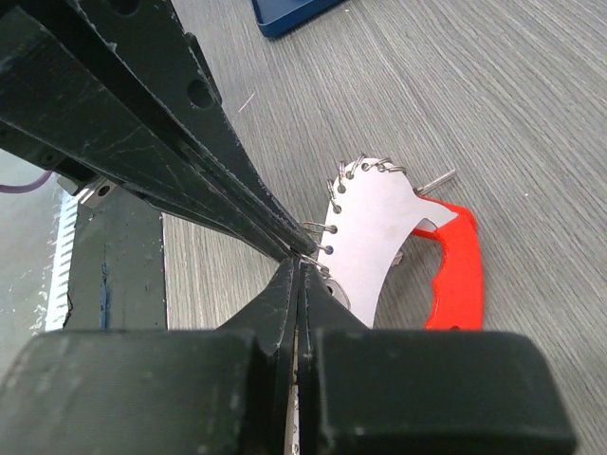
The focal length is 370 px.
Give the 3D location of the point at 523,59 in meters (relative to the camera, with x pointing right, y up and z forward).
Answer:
(0.145, 0.112, 0.245)

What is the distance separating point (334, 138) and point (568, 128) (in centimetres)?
14.7

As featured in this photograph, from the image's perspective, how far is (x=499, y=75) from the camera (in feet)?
0.809

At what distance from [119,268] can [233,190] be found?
226 millimetres

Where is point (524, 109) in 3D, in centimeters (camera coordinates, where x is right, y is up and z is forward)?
(13.7, 7.3, 22.9)

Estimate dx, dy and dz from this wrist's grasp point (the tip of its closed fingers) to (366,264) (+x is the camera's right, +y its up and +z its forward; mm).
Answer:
(31, 1, 22)

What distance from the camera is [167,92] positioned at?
10.7 cm

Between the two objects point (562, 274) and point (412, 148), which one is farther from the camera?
point (412, 148)

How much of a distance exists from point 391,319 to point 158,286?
0.590 feet

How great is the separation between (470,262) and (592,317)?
5.8 cm

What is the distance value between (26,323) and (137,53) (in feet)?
1.102

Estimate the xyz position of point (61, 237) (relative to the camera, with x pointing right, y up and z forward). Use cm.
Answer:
(-23.9, -1.0, 36.1)

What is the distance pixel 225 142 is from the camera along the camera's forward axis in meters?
0.124

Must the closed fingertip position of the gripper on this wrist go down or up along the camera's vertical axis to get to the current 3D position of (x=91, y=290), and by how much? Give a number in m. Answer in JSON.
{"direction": "down", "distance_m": 0.036}

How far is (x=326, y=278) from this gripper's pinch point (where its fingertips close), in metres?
0.019

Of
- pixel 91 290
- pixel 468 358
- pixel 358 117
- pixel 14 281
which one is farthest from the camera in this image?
pixel 14 281

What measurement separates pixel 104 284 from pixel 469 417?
1.097 ft

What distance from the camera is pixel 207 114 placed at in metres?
0.117

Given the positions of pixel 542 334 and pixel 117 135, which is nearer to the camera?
pixel 117 135

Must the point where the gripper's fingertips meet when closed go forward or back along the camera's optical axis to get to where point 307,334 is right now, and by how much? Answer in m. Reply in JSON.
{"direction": "back", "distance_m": 0.071}

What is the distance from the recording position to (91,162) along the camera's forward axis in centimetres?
10.2

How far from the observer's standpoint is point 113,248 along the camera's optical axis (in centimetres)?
32.4

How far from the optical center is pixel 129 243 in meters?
0.319

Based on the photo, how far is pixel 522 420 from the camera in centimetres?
3.0

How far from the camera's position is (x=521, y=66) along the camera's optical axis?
243mm

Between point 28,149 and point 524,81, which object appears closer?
point 28,149

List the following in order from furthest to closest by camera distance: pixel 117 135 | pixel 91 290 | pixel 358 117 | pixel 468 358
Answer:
pixel 91 290 > pixel 358 117 > pixel 117 135 > pixel 468 358
